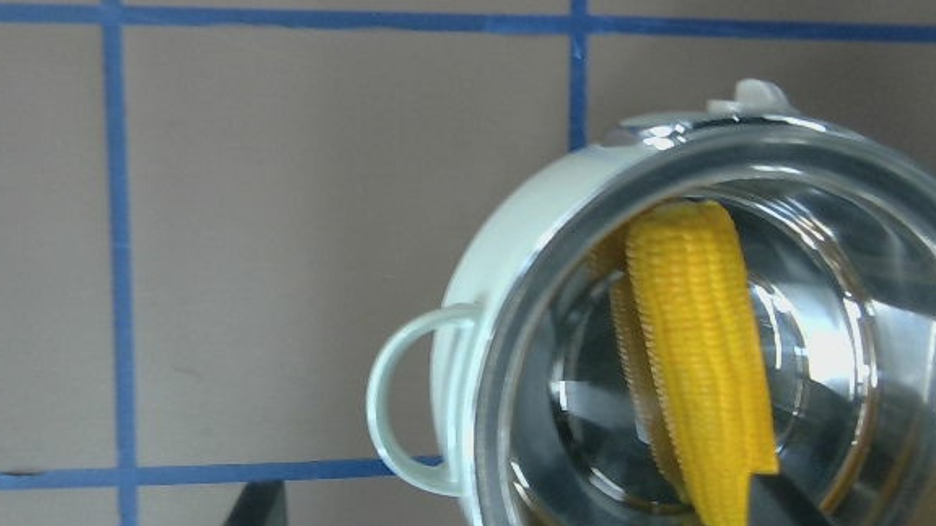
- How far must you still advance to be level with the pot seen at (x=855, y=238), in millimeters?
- Approx. 183 mm.
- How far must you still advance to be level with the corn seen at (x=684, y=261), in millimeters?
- Approx. 162 mm.
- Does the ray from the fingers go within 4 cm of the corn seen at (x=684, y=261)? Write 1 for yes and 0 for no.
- 0
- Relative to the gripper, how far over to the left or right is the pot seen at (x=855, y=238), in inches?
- 7 in right.
